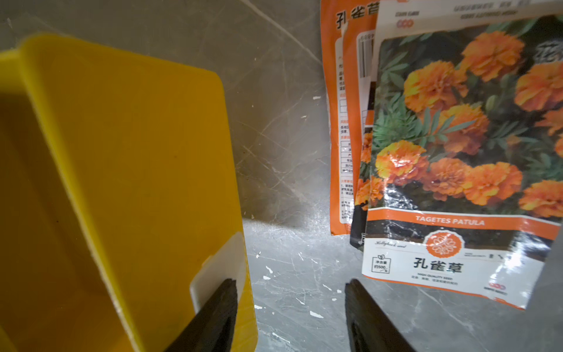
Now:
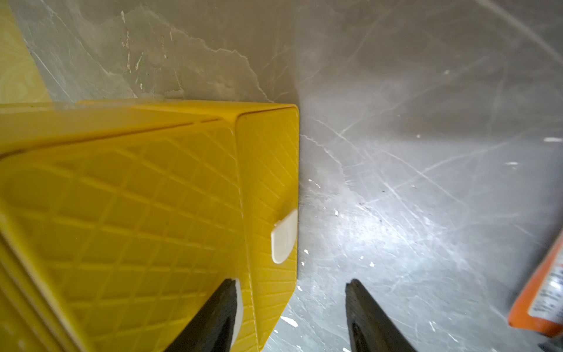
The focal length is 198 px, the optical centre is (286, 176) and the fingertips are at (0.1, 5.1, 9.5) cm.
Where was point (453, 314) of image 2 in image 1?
[309, 241]
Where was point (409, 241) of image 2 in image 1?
[268, 189]
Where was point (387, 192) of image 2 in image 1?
[246, 153]
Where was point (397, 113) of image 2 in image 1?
[236, 90]
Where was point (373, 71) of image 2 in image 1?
[215, 62]
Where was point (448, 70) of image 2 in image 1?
[255, 57]
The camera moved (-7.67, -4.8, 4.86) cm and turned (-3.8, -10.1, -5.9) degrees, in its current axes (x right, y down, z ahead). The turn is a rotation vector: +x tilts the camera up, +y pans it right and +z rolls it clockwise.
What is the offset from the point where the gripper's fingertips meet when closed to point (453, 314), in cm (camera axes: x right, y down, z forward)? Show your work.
In image 1: (309, 241)
Lens distortion: small
Without the rotation = (309, 241) rotated by (3.8, 10.1, 5.9) degrees = (338, 232)
Parallax in x = 338 - 453 = -115 px
Pixels from centre = 338 - 286 = 52 px
Depth = (focal length * move right - pixels from centre * move ahead) / parallax = (198 * (-7.67) - 52 * 4.86) / (-115) = (-1518.66 - 252.72) / (-115) = -1771.38 / (-115) = 15.4 cm
Right of the camera: about 12.9 cm
Down from the camera: about 10.0 cm
Offset = (right, down, depth) - fingertips = (12.9, 10.0, 15.4) - (0.1, 5.1, 9.5) = (12.8, 4.9, 5.9) cm
Is that point where the fingertips would close? no
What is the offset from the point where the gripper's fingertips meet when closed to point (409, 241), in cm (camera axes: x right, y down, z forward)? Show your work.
In image 1: (268, 189)
Lens distortion: small
Without the rotation = (268, 189) rotated by (3.8, 10.1, 5.9) degrees = (302, 176)
Parallax in x = 302 - 409 = -107 px
Pixels from centre = 302 - 286 = 16 px
Depth = (focal length * move right - pixels from centre * move ahead) / parallax = (198 * (-7.67) - 16 * 4.86) / (-107) = (-1518.66 - 77.76) / (-107) = -1596.42 / (-107) = 14.9 cm
Right of the camera: about 9.2 cm
Down from the camera: about 4.5 cm
Offset = (right, down, depth) - fingertips = (9.2, 4.5, 14.9) - (0.1, 5.1, 9.5) = (9.1, -0.6, 5.4) cm
Is that point where the fingertips would close? no
